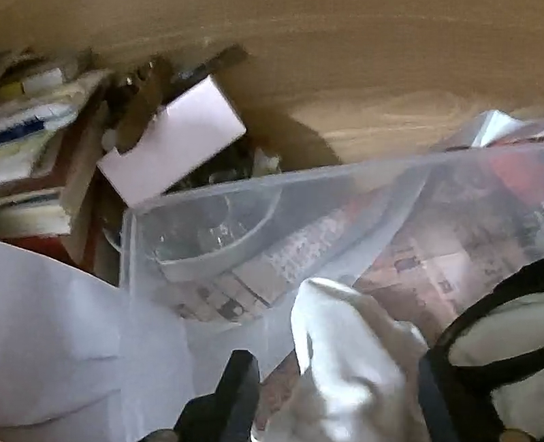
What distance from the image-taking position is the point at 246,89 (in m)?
0.263

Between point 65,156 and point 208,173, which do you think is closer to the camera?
point 65,156

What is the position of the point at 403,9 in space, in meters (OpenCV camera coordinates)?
(0.079, -0.138, 0.236)

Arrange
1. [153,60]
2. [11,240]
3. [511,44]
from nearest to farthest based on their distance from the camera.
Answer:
[11,240], [153,60], [511,44]

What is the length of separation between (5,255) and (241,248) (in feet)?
0.378

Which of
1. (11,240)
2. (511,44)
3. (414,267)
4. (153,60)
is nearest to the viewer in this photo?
(11,240)

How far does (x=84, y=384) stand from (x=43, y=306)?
43 mm

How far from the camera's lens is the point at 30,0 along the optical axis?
0.639ft

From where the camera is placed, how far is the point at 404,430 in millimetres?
129

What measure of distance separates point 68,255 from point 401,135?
241 mm

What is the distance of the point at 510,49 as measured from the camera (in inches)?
10.16

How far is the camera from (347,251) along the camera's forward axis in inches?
8.91

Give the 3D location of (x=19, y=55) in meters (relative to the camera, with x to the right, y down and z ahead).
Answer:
(-0.154, -0.099, 0.202)

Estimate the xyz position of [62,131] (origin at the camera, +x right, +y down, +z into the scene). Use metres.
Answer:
(-0.089, -0.039, 0.158)

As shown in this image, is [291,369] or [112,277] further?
[112,277]

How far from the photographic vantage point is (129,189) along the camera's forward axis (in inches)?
8.01

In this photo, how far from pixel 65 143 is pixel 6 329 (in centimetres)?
8.5

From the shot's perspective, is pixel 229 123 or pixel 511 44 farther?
pixel 511 44

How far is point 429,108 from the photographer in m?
0.289

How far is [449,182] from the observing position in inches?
7.79

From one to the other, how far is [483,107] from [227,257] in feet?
0.759

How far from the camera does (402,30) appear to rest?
0.246 meters

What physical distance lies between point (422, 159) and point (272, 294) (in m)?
0.102
